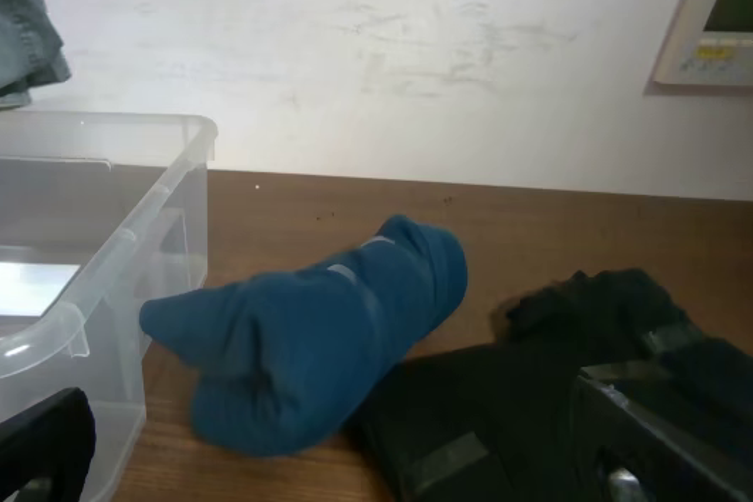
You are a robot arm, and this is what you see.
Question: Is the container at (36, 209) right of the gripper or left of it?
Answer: left

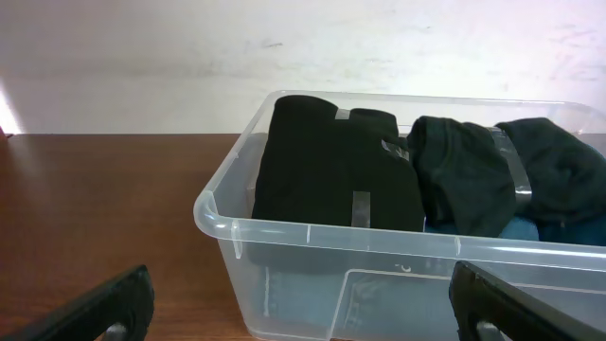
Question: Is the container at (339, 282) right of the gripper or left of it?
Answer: right

